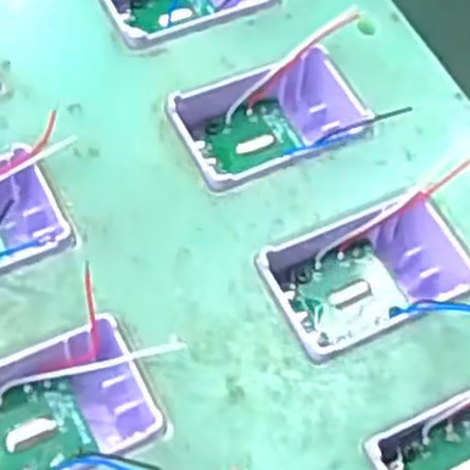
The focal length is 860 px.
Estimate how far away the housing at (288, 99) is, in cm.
15.1
